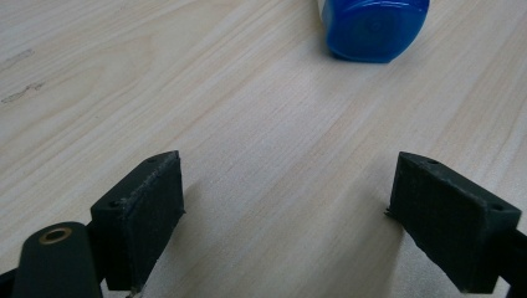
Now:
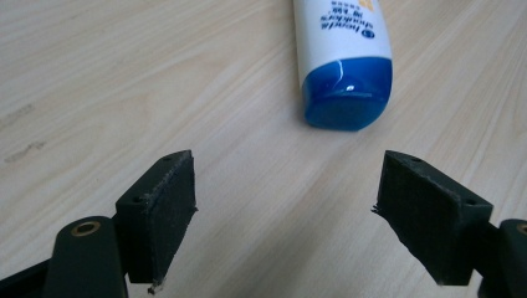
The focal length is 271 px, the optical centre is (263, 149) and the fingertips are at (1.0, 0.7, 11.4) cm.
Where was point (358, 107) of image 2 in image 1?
[390, 24]
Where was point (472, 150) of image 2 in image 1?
out of view
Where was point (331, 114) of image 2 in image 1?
[357, 37]
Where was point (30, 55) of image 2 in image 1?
[31, 4]
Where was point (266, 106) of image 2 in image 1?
[282, 40]
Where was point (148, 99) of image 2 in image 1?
[153, 40]
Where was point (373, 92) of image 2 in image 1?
[409, 1]
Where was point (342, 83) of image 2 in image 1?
out of view
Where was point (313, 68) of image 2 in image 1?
out of view
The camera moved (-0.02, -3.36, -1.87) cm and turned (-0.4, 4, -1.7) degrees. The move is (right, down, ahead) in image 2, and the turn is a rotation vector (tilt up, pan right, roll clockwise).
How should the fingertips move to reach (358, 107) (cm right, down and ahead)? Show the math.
Same point in image 1: (390, 24)
Lens distortion: small
With the camera's turn undone = (390, 24) rotated by (0.4, -4, 1.7) degrees = (372, 29)
Shift in y = 29 - 107 = -78 px
Pixels from centre = 29 - 149 = -120 px
Depth = (focal length * move down - pixels from centre * move ahead) / shift = (271 * (-3.36) - (-120) * (-1.87)) / (-78) = (-910.56 - 224.4) / (-78) = -1134.96 / (-78) = 14.6 cm
Right of the camera = (x - centre x) * depth / focal length = (358 - 263) * 14.6 / 271 = 5.1 cm
Down from the camera = (y - centre y) * depth / focal length = (107 - 149) * 14.6 / 271 = -2.3 cm
From the fingertips = (right, down, depth) - fingertips = (5.1, -2.3, 14.6) - (1.0, 0.7, 11.4) = (4.1, -3.0, 3.2) cm
Between the fingers? no
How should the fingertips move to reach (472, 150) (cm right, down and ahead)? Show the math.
Same point in image 1: out of view, so can't triangulate
Depth ~ 16.4 cm
Right of the camera ~ 12.8 cm
Down from the camera ~ 0.1 cm
From the fingertips = (right, down, depth) - fingertips = (12.8, 0.1, 16.4) - (1.0, 0.7, 11.4) = (11.8, -0.6, 5.0) cm
Between the fingers? no
